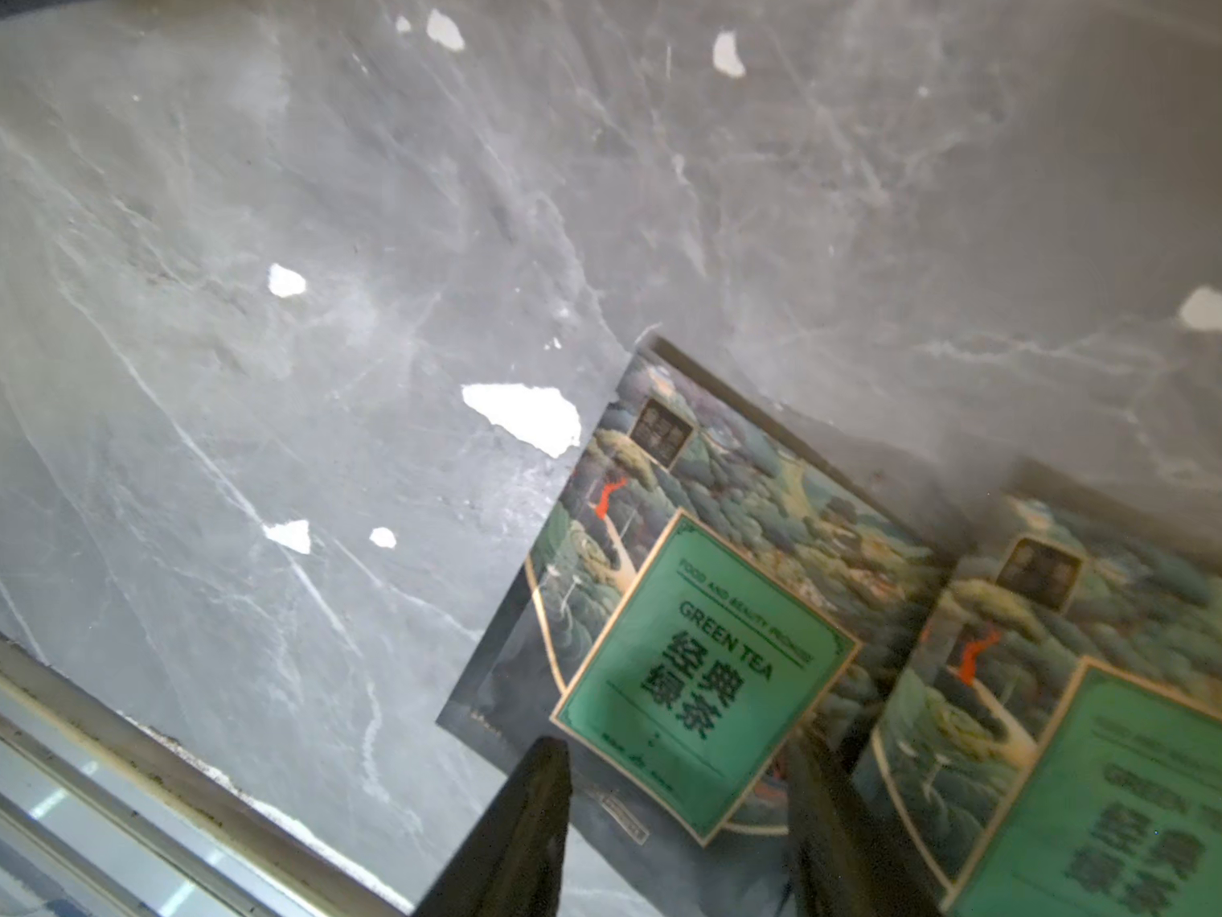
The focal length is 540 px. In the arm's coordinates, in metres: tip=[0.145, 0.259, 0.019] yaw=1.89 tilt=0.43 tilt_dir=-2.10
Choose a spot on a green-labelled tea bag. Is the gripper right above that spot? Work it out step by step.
Green-labelled tea bag: pixel (704, 641)
Spot straight below the gripper: (683, 740)
Offset right in the picture ≈ 0.004 m
Offset up in the picture ≈ 0.019 m
Picture right, in the arm's axes = (cos(yaw), sin(yaw)) = (cos(1.89), sin(1.89)) = (-0.314, 0.949)
Picture up, in the arm's axes = (-sin(yaw), cos(yaw)) = (-0.949, -0.314)
Move = offset right × picture right + offset up × picture up = 0.004 × (-0.314, 0.949) + 0.019 × (-0.949, -0.314) = (-0.019, -0.002) m
Target = tip + move = (0.145, 0.259) + (-0.019, -0.002) = (0.126, 0.257) m
Length of the move = √((-0.019)² + (-0.002)²) = 0.019 m
Lined up (within 0.02 m)? 0.019 < 0.02, so yes
